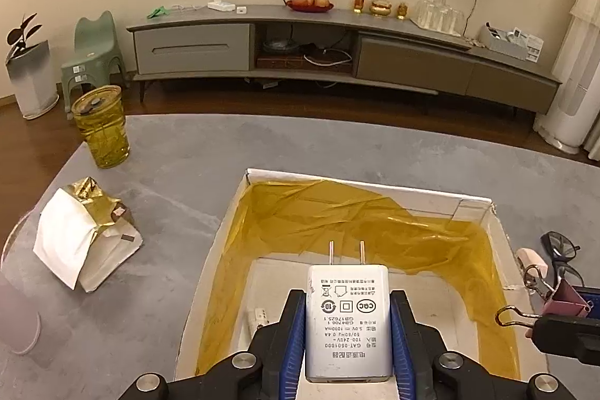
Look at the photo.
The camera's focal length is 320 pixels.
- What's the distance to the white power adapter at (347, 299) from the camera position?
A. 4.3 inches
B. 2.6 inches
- A. 4.3 inches
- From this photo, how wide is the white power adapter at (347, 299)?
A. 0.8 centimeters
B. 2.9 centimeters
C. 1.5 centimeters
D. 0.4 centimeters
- B. 2.9 centimeters
